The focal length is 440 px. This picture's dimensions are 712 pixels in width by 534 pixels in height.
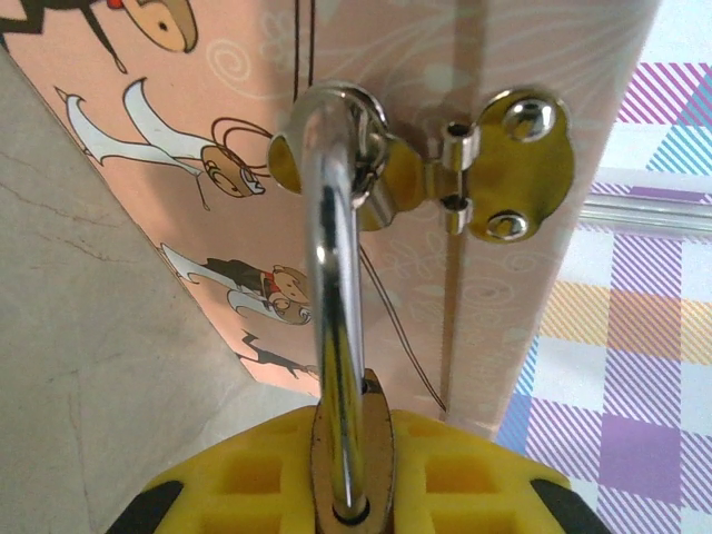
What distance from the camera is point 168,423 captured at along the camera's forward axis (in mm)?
119

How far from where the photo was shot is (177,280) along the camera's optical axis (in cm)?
11.3

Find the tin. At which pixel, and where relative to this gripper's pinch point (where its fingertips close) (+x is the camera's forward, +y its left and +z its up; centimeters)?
(224,100), offset (-2.7, 2.0, 6.0)

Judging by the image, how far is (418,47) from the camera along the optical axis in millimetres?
51

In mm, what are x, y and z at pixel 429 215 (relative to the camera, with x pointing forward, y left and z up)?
(69, -13, 8)

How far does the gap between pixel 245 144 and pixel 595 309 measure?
0.668 metres

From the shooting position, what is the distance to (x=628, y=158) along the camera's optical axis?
56.8 cm

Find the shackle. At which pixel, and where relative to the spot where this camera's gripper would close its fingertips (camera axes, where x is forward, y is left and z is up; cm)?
(332,179), offset (-4.2, 0.3, 4.5)

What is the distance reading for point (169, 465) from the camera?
0.122m

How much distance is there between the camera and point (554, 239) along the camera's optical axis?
0.067m

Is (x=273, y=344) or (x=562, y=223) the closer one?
(x=562, y=223)

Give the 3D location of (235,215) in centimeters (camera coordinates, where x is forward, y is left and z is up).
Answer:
(8.7, 2.3, 1.1)

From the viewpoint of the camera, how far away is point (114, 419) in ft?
0.328

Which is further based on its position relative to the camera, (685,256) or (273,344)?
(685,256)

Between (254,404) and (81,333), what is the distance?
0.292 feet

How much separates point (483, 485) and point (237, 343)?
91 millimetres

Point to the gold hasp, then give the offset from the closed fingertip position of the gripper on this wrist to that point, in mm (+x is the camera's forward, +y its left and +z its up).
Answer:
[506,167], offset (-34, -20, 49)

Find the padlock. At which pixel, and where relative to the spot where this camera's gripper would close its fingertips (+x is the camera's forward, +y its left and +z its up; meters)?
[335, 256], offset (-0.042, 0.002, 0.037)

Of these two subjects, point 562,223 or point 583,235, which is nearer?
point 562,223

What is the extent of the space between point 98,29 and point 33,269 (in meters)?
0.042

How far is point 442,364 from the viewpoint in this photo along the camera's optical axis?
10.6cm
